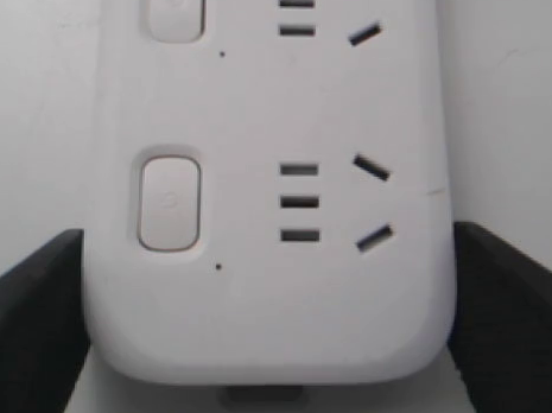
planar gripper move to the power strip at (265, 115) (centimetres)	0.1 to the left and 3.7 up
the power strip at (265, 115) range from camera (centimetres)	11.0
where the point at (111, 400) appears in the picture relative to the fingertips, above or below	below
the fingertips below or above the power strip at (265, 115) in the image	below
